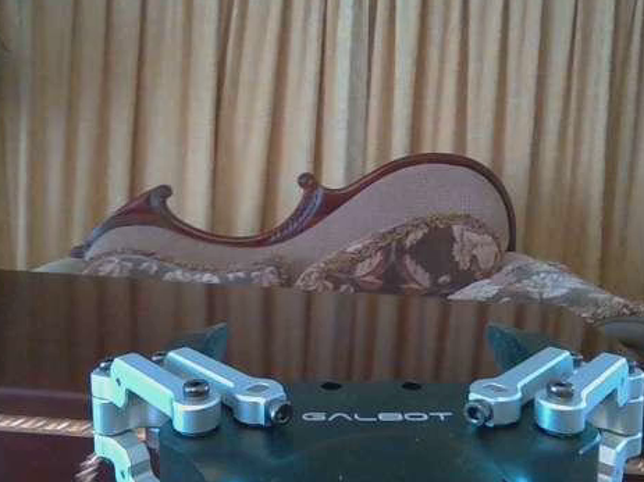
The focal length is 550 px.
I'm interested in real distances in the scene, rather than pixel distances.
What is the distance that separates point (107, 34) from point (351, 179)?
4.464 feet

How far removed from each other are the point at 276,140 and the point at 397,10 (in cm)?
84.9

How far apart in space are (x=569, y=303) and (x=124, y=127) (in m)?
2.146

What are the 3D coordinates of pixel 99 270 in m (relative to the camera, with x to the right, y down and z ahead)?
(-0.752, 0.097, 1.860)

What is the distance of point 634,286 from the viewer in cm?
268.8

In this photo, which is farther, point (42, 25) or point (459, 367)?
point (42, 25)

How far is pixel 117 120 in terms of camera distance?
262.1cm

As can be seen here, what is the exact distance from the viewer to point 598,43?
2522 millimetres

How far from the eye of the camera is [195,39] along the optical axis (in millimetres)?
2552

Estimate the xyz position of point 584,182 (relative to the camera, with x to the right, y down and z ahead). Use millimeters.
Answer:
(1278, -285, 2601)

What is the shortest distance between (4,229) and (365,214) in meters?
1.852

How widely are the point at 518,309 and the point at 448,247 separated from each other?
0.937m

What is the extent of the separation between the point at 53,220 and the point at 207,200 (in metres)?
0.787

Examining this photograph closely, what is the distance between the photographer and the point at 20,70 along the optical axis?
258.8cm

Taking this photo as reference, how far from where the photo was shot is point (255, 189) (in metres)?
2.647

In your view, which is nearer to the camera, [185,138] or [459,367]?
[459,367]

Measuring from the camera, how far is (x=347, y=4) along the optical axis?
8.185ft

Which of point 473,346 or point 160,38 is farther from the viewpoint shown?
point 160,38

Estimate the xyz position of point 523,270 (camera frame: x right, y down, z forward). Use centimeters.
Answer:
(65.8, 9.4, 176.7)

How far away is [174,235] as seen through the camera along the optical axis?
2119 mm

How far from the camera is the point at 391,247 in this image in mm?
1859
